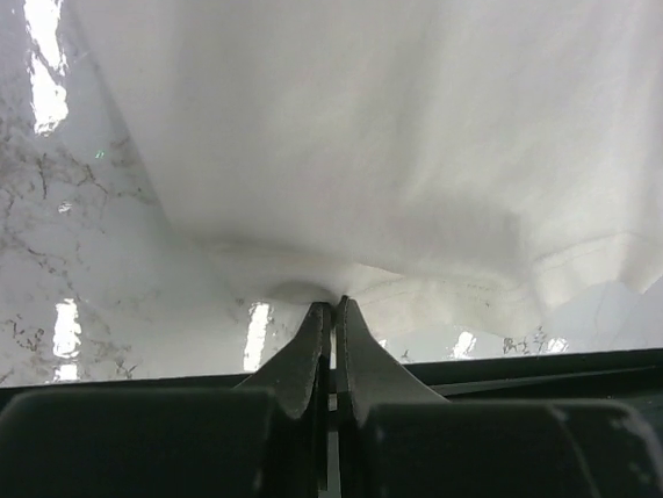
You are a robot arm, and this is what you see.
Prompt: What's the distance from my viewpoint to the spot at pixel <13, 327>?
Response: 12.8 cm

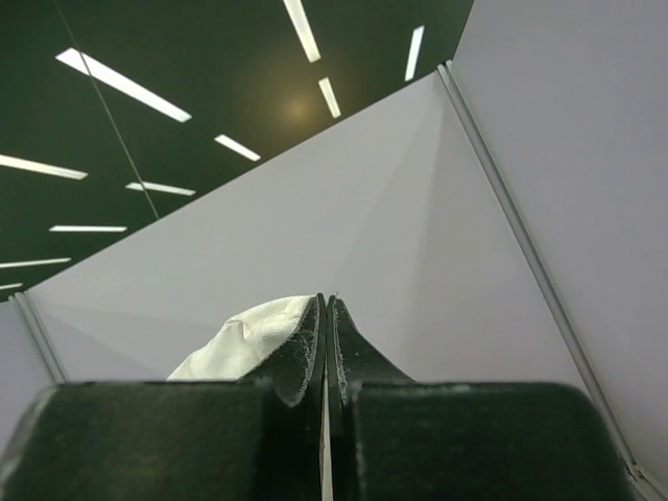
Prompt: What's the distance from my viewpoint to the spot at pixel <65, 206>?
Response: 272.6 cm

